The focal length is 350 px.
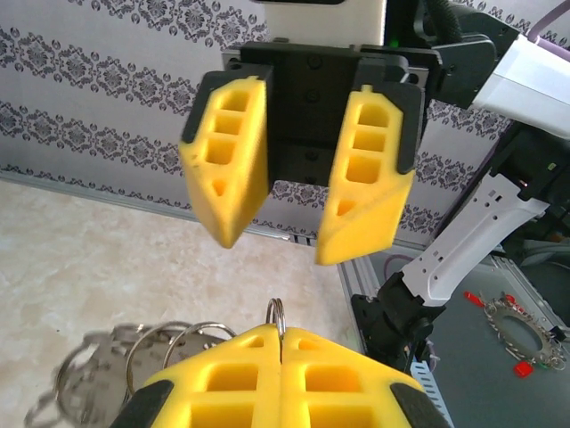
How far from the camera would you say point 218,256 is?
0.645m

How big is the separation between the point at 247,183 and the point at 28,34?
0.656 metres

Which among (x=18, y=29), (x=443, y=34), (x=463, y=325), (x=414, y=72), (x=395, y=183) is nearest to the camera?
(x=395, y=183)

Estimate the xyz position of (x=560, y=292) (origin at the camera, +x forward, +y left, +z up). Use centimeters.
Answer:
(105.9, -86.1, -22.9)

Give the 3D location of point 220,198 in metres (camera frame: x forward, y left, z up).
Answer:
(0.114, 0.019, 0.006)

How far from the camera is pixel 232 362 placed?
0.072m

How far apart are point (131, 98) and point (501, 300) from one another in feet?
3.001

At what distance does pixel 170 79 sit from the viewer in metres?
0.620

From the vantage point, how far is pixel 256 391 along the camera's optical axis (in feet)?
0.203

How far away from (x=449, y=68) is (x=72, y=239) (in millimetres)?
581

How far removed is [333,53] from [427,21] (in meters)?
0.118

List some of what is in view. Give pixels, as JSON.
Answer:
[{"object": "keyring", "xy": [134, 357]}]

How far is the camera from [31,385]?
392 millimetres

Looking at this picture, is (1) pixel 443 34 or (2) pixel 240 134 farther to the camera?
(1) pixel 443 34

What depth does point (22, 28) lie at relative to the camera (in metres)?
0.558

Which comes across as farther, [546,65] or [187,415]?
[546,65]

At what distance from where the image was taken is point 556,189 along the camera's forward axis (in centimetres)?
37.1

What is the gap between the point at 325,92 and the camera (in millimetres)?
154
